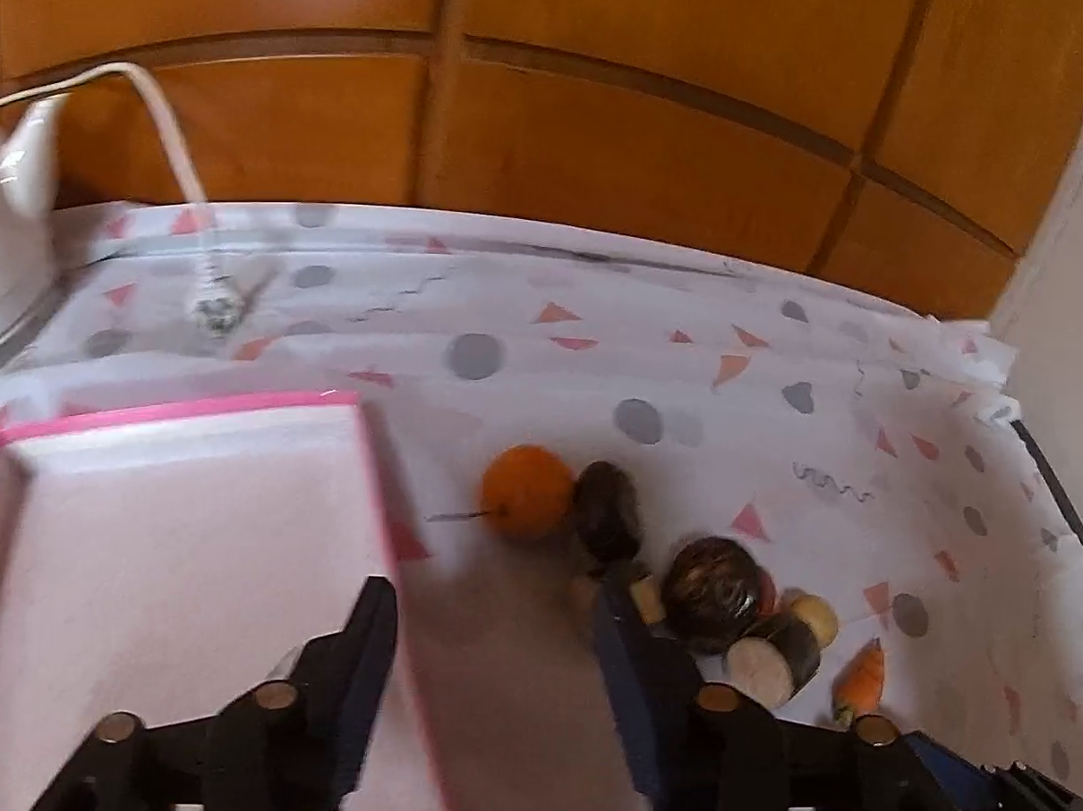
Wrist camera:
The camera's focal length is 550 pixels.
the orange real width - 4 cm
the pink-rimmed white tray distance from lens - 19 cm
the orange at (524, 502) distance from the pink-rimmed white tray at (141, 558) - 16 cm
